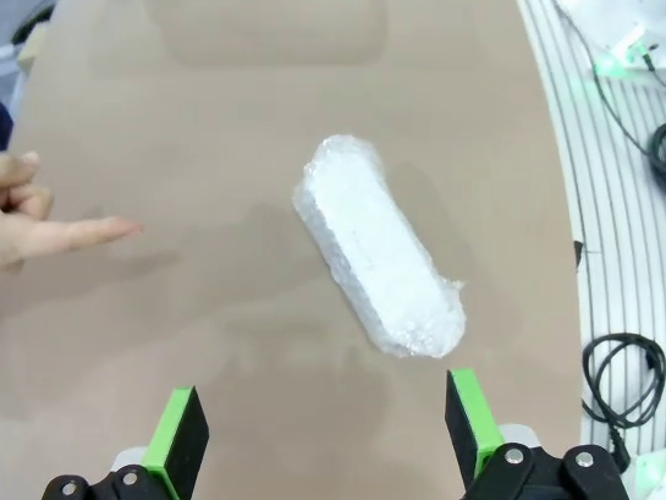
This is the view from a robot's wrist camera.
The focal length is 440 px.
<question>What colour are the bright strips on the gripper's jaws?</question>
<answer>The strips on the jaws are bright green.</answer>
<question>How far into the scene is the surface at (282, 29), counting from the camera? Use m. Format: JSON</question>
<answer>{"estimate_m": 0.436}</answer>
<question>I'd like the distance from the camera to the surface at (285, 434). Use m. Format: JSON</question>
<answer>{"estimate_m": 0.345}</answer>
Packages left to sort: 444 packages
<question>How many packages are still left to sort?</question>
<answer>There are 444 packages left to sort.</answer>
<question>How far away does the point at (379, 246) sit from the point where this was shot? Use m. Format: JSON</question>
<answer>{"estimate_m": 0.306}</answer>
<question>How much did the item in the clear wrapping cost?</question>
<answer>I can't tell what it cost from the photo.</answer>
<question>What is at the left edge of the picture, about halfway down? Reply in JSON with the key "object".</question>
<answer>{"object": "a hand with one finger pointing"}</answer>
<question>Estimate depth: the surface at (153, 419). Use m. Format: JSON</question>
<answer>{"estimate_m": 0.342}</answer>
